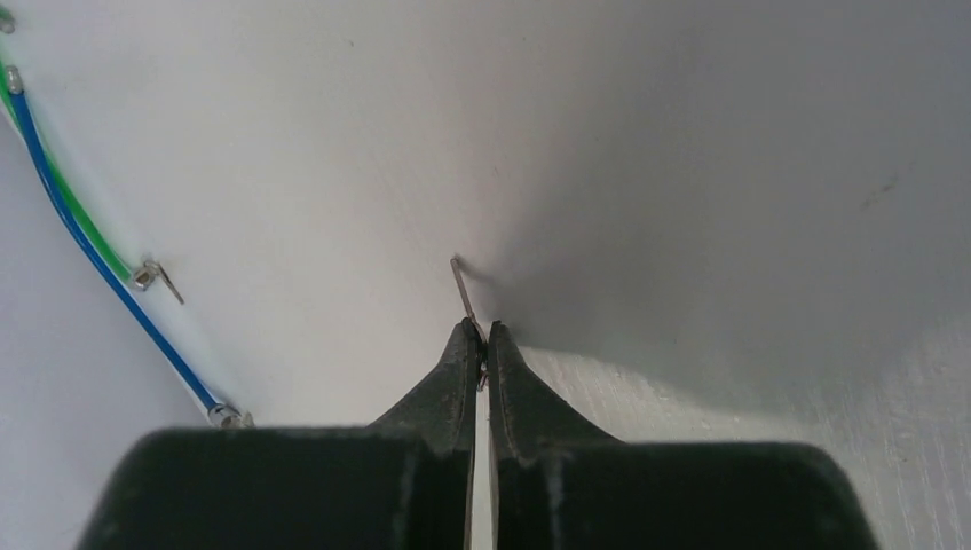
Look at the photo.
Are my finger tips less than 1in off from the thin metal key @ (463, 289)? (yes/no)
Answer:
Yes
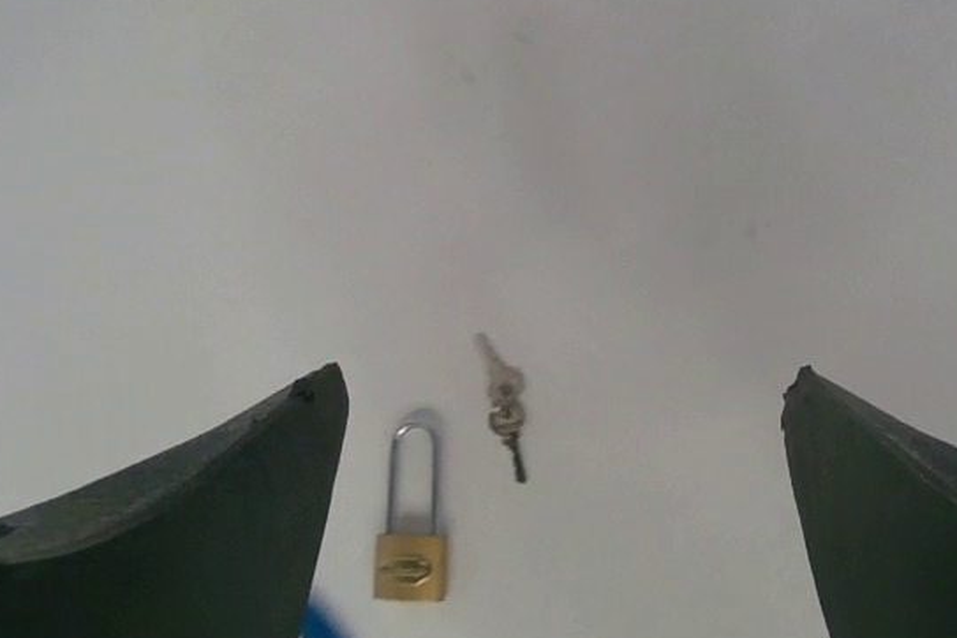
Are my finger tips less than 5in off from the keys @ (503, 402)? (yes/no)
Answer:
No
